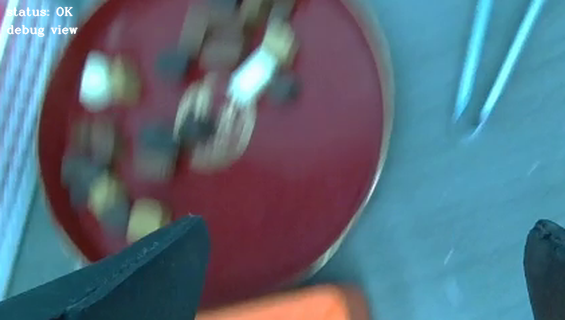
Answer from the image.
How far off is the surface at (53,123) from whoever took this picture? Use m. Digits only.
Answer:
0.529
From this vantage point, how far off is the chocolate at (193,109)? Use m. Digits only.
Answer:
0.496
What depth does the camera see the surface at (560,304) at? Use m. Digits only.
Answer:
0.115
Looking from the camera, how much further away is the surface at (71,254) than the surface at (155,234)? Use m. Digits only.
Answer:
0.380
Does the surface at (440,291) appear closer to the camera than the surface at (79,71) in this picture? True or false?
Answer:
True.
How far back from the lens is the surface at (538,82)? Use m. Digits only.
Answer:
0.409
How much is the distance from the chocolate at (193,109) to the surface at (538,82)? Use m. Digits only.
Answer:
0.276
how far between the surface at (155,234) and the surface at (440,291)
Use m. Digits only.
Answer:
0.314
